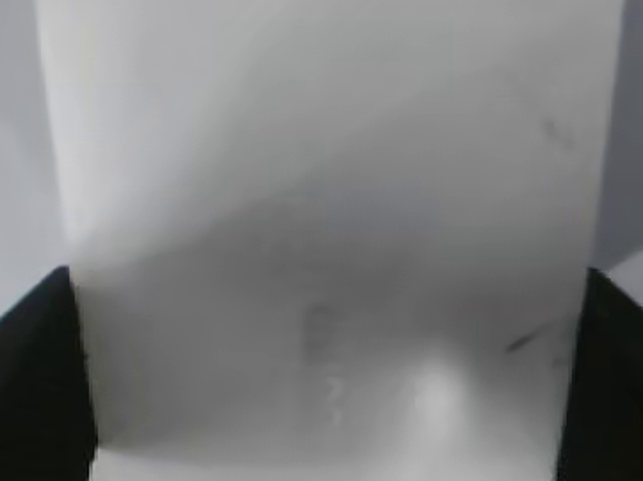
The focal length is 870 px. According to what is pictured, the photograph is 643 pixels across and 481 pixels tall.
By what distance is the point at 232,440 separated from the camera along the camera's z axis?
122 mm

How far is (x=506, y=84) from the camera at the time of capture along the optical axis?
94 millimetres

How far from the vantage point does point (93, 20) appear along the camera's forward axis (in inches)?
3.74

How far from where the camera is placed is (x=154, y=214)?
0.345 feet

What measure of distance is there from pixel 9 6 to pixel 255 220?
0.165 ft

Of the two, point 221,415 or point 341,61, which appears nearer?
point 341,61

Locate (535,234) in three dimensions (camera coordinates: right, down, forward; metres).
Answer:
(0.025, -0.001, 0.103)

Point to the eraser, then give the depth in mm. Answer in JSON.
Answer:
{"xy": [326, 132], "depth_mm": 98}

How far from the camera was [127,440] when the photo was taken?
0.122 meters

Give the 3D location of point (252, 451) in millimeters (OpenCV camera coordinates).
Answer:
(-9, 28, 122)

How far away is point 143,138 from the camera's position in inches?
3.96

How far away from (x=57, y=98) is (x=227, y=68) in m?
0.020

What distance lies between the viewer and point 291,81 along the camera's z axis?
0.096m

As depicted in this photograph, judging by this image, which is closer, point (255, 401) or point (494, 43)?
point (494, 43)

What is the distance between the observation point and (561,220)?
0.336 ft

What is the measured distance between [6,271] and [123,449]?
0.044m
